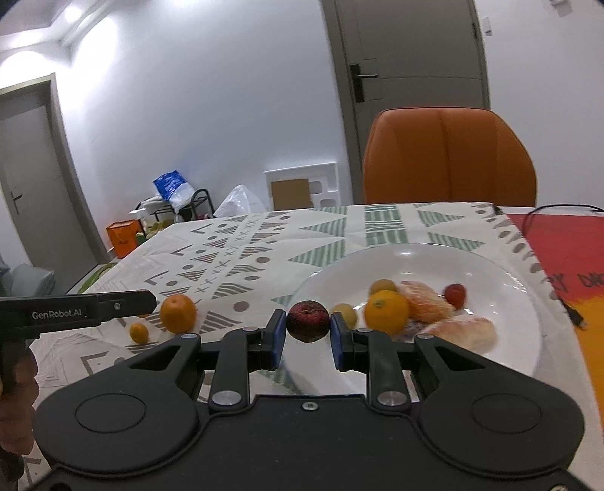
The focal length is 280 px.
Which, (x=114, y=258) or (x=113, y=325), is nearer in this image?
(x=113, y=325)

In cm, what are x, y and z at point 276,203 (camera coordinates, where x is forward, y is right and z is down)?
(177.1, -21.0, -29.6)

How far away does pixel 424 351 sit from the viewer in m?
0.077

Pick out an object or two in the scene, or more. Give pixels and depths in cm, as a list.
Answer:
- dark red fruit (308, 320): 12.3 cm
- white plate (502, 279): 20.7 cm
- cherry tomato (455, 295): 22.3 cm
- small kumquat (139, 332): 25.9 cm

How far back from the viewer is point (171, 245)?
1.598 ft

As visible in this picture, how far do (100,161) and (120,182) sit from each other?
32.9 centimetres

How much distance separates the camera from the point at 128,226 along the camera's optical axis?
207.1 centimetres

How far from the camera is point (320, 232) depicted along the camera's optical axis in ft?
1.346

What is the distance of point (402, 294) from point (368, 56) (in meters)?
1.543

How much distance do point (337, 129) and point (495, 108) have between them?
94.9cm

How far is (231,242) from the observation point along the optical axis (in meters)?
0.443

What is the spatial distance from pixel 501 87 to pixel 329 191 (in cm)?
120.8

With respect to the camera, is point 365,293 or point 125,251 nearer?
point 365,293

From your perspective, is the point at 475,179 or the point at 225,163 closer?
the point at 475,179

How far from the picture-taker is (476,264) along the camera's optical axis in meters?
0.234

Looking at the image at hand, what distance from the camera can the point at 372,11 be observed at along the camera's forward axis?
1.120 metres

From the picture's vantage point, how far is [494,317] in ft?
0.649

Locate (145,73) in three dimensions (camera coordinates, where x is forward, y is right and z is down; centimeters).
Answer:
(151.8, -122.1, -130.1)
